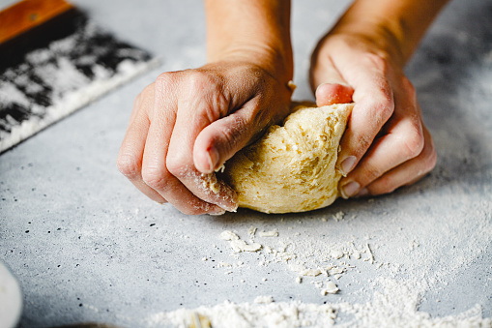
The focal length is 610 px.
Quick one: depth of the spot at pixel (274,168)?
39.9 cm.
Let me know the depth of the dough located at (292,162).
39.5 cm.
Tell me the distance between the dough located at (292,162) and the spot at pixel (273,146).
1.6 cm.
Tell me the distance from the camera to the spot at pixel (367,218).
44.0 cm.
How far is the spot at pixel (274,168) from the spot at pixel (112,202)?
13.0 cm.
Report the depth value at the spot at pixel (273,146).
39.8 cm.
